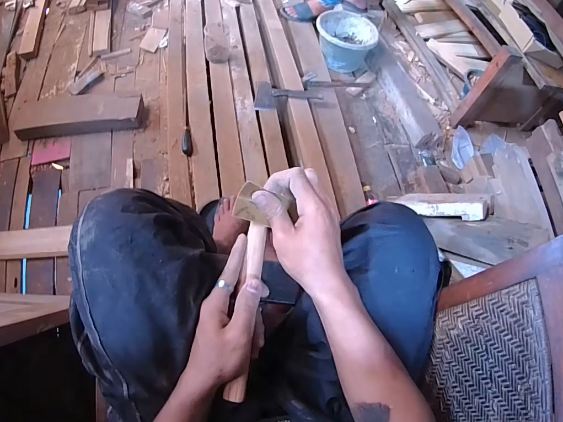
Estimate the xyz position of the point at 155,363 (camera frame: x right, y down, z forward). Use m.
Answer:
(-0.138, 0.170, 0.331)

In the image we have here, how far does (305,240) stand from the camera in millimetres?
349

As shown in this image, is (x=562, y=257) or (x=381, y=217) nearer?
(x=562, y=257)

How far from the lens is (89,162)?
1.138 metres

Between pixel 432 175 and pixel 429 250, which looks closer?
pixel 429 250

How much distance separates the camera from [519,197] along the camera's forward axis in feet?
2.785

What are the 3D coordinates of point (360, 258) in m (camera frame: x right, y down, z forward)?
(0.096, 0.058, 0.402)

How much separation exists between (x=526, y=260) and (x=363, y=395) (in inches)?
9.08

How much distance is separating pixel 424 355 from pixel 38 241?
1194 millimetres

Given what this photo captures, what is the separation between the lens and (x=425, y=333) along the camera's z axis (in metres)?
0.381

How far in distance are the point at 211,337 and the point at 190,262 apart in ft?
0.273

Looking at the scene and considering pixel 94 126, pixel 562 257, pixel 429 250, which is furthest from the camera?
pixel 94 126

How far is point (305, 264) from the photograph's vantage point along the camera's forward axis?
34.9 centimetres

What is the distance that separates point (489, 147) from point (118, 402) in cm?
170.6

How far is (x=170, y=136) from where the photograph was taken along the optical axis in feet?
3.560

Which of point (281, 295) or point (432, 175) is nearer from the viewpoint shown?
point (281, 295)

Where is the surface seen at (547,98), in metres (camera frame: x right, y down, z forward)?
(1.375, -0.566, 1.268)

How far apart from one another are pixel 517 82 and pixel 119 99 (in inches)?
66.85

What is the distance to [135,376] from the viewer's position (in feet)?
1.069

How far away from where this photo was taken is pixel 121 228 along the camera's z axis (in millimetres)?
323

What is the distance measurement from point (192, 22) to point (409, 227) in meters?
1.373

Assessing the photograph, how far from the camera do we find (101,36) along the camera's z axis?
1.386m

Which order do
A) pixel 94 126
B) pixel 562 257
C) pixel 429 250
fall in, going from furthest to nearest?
1. pixel 94 126
2. pixel 429 250
3. pixel 562 257
